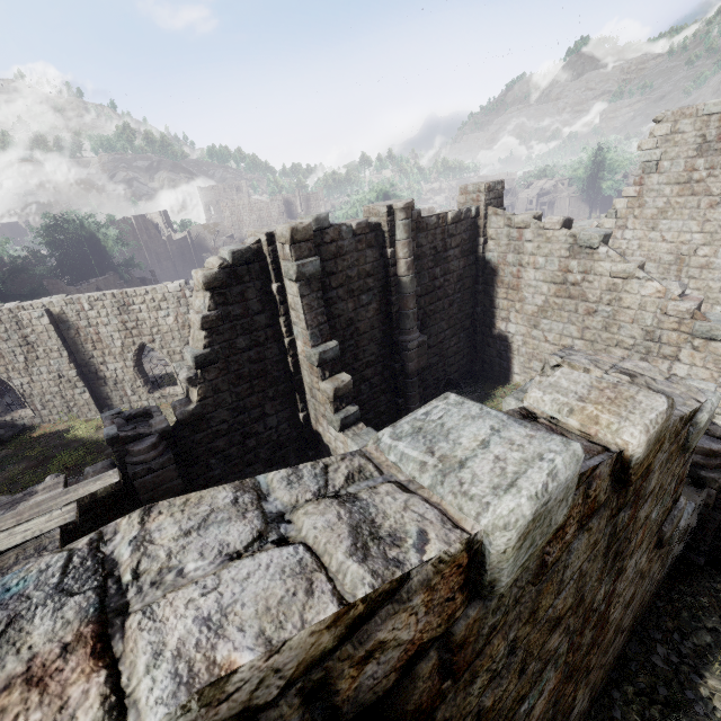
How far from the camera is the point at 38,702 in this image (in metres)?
0.70

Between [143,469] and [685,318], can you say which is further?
[685,318]

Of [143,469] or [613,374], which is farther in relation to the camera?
[143,469]

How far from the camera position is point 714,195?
12602 millimetres

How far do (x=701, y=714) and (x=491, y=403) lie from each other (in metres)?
10.2

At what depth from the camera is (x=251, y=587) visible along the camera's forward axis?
92 centimetres

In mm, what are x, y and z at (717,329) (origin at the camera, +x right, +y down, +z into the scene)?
(9999, -869, 10109)

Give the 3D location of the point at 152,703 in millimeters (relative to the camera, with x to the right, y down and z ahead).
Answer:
(-389, 643, 675)

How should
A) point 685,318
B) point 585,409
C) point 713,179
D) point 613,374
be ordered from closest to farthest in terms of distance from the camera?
point 585,409, point 613,374, point 685,318, point 713,179

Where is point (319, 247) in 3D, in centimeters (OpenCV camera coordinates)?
(-125, -344, 1095)

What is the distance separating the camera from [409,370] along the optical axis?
13.8 metres

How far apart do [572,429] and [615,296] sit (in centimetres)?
1205

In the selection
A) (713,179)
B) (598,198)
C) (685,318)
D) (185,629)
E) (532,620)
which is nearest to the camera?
(185,629)

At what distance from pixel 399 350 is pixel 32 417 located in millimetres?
21129

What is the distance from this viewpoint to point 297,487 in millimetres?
1362

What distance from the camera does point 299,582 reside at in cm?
95

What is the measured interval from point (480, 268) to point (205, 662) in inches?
640

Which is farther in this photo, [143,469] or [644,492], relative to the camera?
[143,469]

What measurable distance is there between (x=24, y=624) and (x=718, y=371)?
582 inches

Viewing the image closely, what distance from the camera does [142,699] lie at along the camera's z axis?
2.24ft

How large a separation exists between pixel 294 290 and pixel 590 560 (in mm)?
8729

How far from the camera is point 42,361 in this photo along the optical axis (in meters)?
18.8

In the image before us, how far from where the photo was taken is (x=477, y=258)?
50.3 feet
